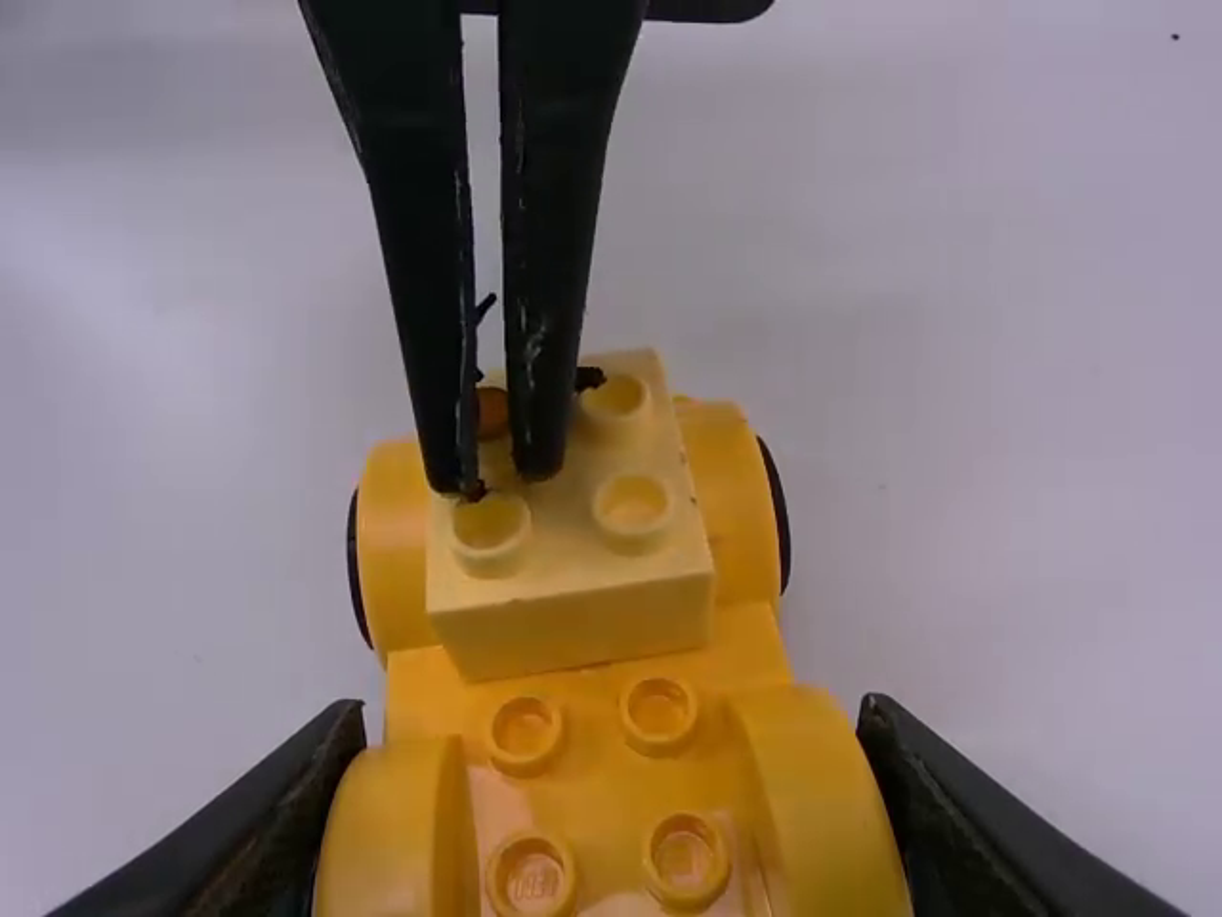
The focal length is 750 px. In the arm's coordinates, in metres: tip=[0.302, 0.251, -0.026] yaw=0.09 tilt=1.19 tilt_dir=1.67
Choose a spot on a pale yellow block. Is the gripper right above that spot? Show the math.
Pale yellow block: at (573, 621)
Where the gripper would land: (618, 742)
Gap right in the image ~ -0.005 m
Gap up in the image ~ 0.007 m
Image right, in the arm's axes = (cos(yaw), sin(yaw)) = (cos(0.09), sin(0.09)) = (0.996, 0.090)
Image up, in the arm's axes = (-sin(yaw), cos(yaw)) = (-0.090, 0.996)
Move = gap right * image right + gap up * image up = -0.005 * (0.996, 0.090) + 0.007 * (-0.090, 0.996) = (-0.006, 0.007) m
Goal = tip + move = (0.302, 0.251) + (-0.006, 0.007) = (0.296, 0.258) m
Distance to move = sqrt((-0.006)**2 + 0.007**2) = 0.009 m
Lined up (within 0.02 m)? 0.009 < 0.02, so yes
